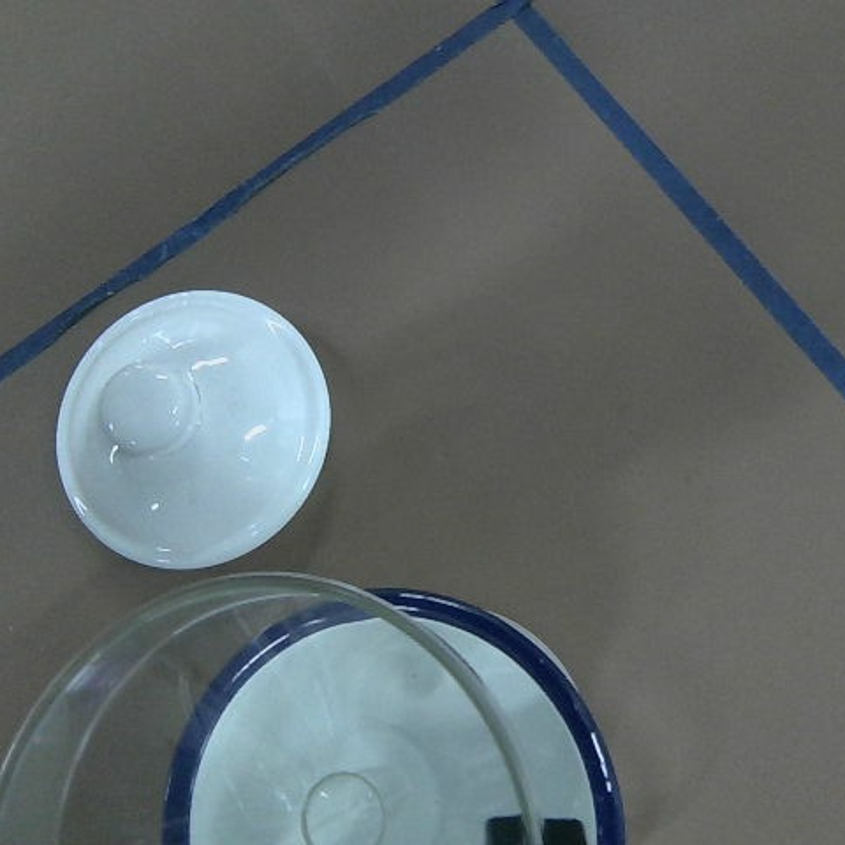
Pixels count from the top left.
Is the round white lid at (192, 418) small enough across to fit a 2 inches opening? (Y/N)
N

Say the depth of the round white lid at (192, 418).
11.9 inches

